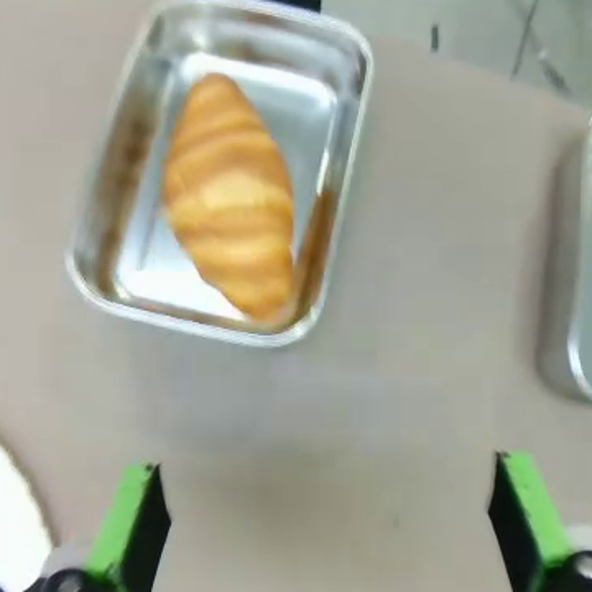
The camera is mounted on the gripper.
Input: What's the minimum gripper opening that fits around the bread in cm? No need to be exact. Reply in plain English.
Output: The estimated width of the bread is 7 cm.
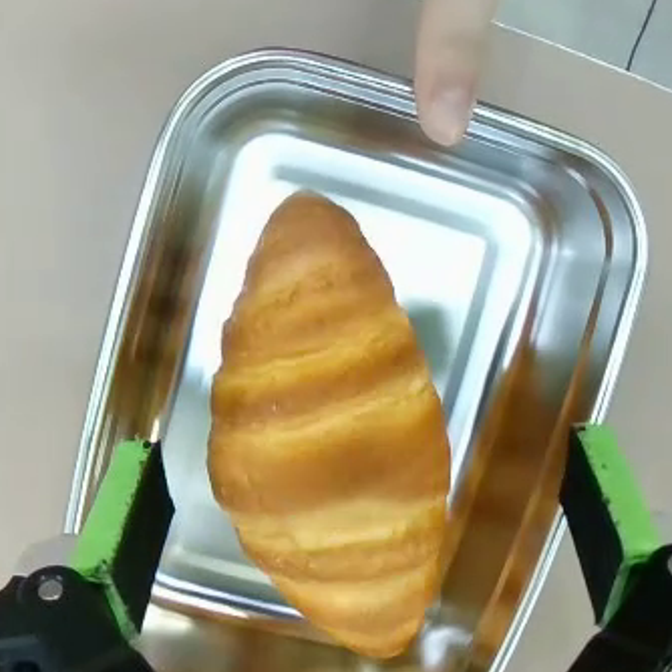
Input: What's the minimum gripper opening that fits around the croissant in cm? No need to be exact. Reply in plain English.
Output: The estimated width of the croissant is 6 cm.
